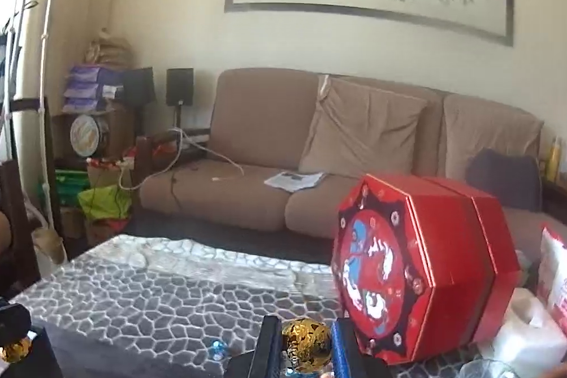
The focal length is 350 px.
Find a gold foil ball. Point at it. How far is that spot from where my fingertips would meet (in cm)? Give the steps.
Where the fingertips would meet: at (308, 331), depth ≈ 12.9 cm
Gold foil ball: at (305, 339), depth ≈ 11.8 cm
Forward = object depth − fingertip depth = 11.8 − 12.9 = -1.1 cm
Right of the fingertips ≈ -0.1 cm
Down from the fingertips ≈ 0.0 cm
Distance = √(forward² + right² + down²) = √((-1.1)² + (-0.1)² + 0.0²) = 1.1 cm
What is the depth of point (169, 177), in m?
1.320
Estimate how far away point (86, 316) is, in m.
0.497
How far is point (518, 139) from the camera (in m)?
1.466
